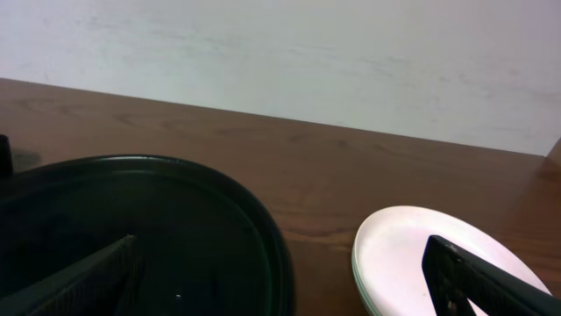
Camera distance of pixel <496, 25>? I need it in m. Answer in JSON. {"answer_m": 0.500}
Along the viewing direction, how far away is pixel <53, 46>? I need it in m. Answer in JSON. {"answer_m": 0.583}
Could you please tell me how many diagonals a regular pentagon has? A regular pentagon has five diagonals.
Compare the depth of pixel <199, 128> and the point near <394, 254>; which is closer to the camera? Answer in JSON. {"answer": "point near <394, 254>"}
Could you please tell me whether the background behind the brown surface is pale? Yes, the background behind the brown surface is pale.
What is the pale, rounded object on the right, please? A plate or shallow dish
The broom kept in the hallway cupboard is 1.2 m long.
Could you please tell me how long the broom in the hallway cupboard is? The broom in the hallway cupboard is 1.2 m long.
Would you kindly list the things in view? In view are a large dark rounded item, a pale plate or shallow dish, a brown wooden surface, a pale wall, a partly visible dark item at the left edge, and the dark gripper fingers.
